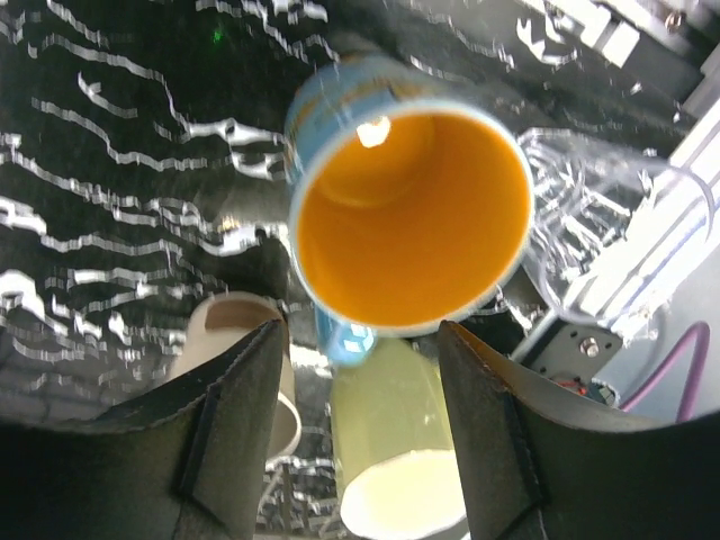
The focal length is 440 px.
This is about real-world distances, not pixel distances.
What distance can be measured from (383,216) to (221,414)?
0.18 m

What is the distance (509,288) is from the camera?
0.32 metres

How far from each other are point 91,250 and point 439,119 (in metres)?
0.21

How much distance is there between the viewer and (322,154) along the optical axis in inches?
5.05

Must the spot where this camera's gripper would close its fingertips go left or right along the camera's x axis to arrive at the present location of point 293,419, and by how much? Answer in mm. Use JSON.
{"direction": "left", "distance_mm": 38}

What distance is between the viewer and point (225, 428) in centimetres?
8.7

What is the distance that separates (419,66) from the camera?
0.23 metres

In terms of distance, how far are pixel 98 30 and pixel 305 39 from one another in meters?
0.09

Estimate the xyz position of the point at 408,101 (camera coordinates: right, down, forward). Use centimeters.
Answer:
(1.3, -4.9, 12.5)

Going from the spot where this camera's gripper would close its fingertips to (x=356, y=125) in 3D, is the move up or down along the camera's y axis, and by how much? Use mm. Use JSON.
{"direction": "up", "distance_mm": 63}

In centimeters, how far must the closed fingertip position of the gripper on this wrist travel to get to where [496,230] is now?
6.6

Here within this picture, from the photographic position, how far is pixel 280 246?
0.27 metres

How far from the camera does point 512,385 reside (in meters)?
0.09

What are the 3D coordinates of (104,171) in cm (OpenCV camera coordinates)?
(-13.7, -5.4, 23.0)

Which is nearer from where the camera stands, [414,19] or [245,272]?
[414,19]

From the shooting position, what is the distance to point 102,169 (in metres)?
0.23

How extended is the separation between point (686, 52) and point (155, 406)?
0.34m

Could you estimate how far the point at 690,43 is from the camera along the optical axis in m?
0.26

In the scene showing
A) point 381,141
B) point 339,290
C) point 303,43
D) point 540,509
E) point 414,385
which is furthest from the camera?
point 414,385

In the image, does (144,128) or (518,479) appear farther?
(144,128)

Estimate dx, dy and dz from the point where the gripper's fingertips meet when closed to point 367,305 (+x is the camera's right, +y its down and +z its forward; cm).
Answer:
(0.3, -0.8, 2.1)

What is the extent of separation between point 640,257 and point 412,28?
0.24 meters

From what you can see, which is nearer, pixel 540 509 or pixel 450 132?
pixel 540 509

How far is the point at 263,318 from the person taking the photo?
0.27 m

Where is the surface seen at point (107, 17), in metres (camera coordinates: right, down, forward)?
(-0.115, -0.115, 0.195)

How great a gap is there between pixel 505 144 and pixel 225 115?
0.15m

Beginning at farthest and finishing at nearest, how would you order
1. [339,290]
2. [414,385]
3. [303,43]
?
[414,385] > [303,43] > [339,290]
